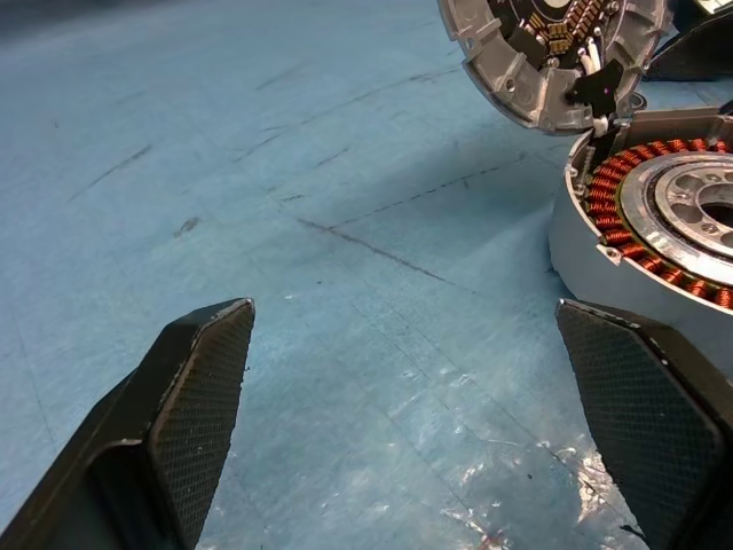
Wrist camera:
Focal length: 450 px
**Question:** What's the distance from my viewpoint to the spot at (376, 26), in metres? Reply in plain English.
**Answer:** The z-distance from the camera to the spot at (376, 26) is 0.299 metres.

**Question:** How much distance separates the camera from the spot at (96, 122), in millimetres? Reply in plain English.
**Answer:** The camera is separated from the spot at (96, 122) by 241 millimetres.

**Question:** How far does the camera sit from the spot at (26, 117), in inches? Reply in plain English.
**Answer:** From where the picture was taken, the spot at (26, 117) is about 9.9 inches away.

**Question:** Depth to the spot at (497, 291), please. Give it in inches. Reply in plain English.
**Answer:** The distance between the lens and the spot at (497, 291) is 5.6 inches.

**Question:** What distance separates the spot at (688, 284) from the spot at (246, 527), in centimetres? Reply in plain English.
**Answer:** The straight-line distance between the spot at (688, 284) and the spot at (246, 527) is 12.4 centimetres.

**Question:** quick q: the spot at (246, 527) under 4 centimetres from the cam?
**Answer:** No

